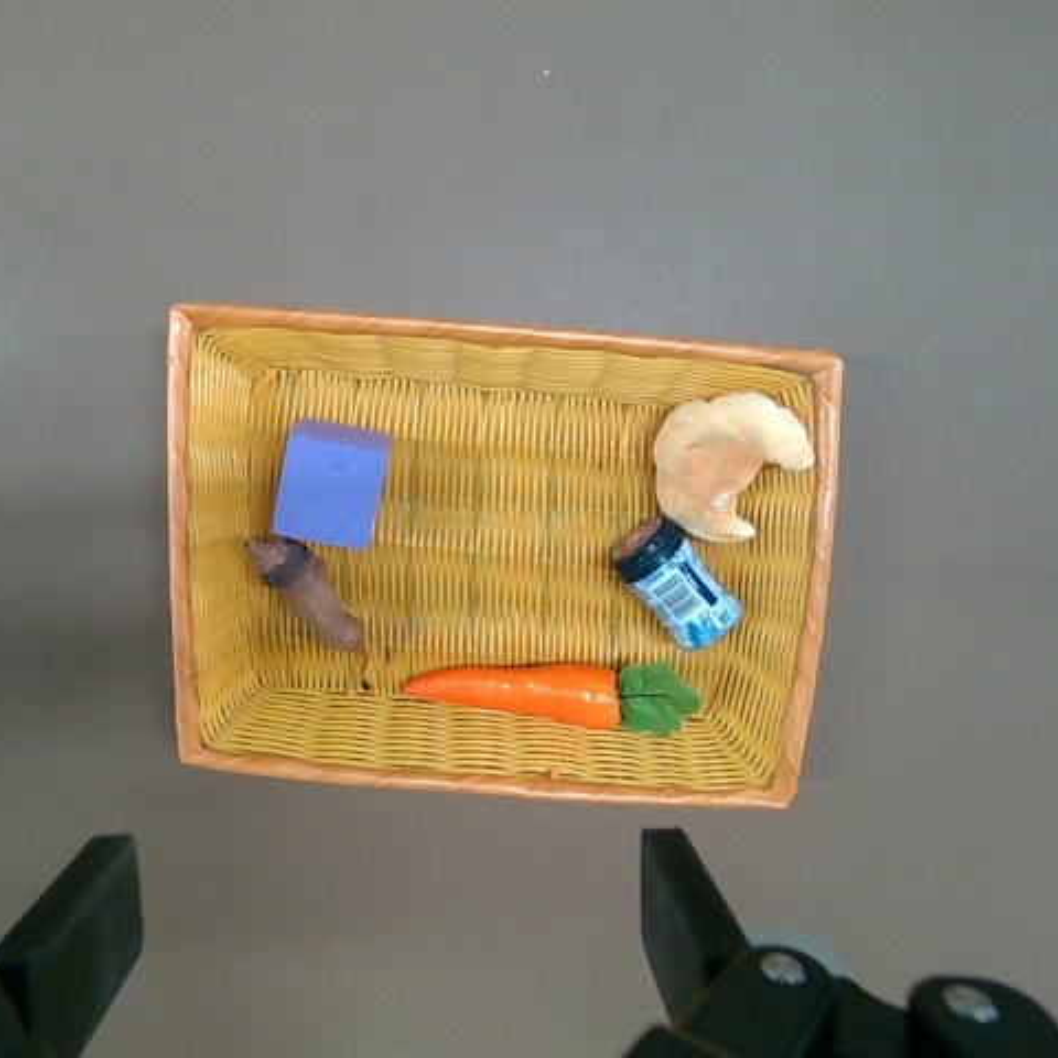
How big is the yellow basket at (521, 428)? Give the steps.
Real size ≈ 39.7 cm
Edge pixels: (170, 536), (827, 584)
Size in pixels = √((827 - 170)² + (584 - 536)²) = 659 px
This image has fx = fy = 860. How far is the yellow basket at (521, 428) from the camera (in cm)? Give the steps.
Depth = focal length · real size / size in pixels = 860 · 39.7 / 659 = 51.8 cm
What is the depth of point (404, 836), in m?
0.602
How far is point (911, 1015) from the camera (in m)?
0.099
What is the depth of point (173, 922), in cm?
61.5
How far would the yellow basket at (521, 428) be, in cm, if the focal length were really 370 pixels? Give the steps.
Depth = focal length · real size / size in pixels = 370 · 39.7 / 659 = 22.3 cm
